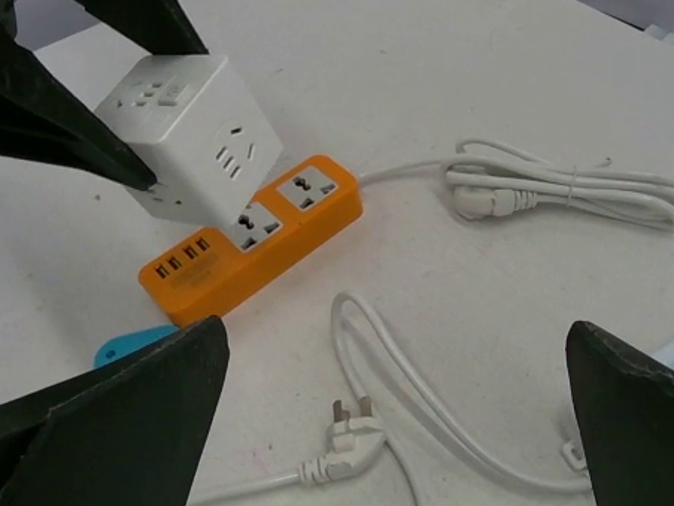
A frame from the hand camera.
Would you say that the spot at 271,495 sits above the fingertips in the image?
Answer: no
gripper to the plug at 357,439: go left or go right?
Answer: left
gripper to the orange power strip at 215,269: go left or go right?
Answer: left
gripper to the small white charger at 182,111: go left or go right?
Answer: left
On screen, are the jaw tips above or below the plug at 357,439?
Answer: above
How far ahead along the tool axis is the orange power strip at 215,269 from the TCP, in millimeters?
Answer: ~158 mm
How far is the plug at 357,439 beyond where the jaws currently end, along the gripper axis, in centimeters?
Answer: ~4.7 cm
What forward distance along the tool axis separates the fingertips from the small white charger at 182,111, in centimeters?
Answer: ~13.0 cm
